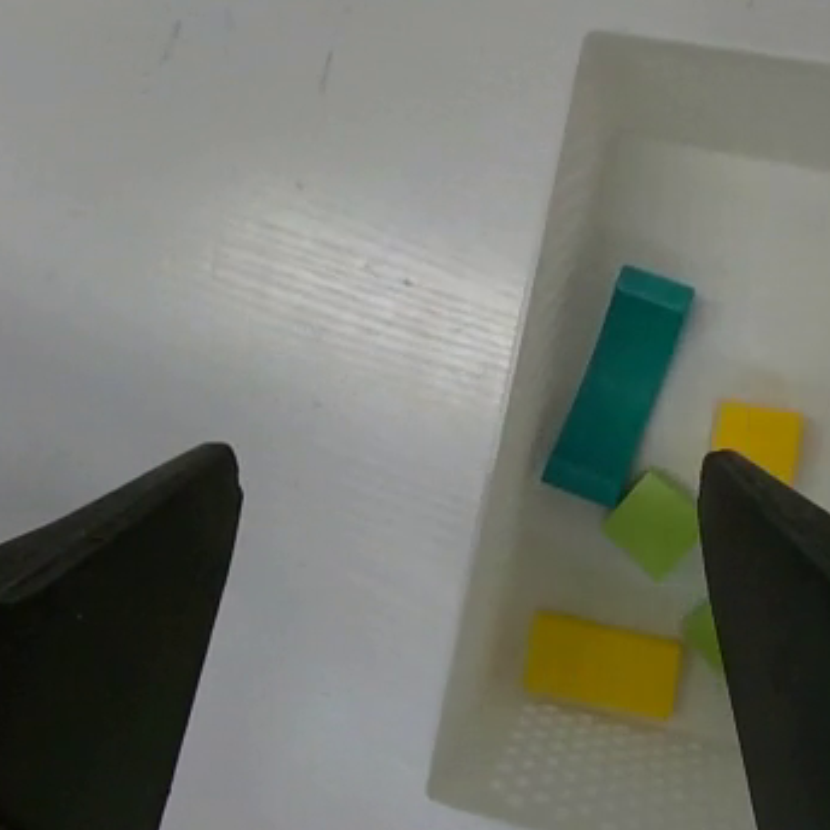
Input: In standard image coordinates, is the x value of the smaller yellow block located at x=761, y=433 greater than half the image width?
Output: yes
Input: Suppose the picture is shown in a mirror. Does the lime-green block located at x=655, y=522 then appear on the left?
Output: yes
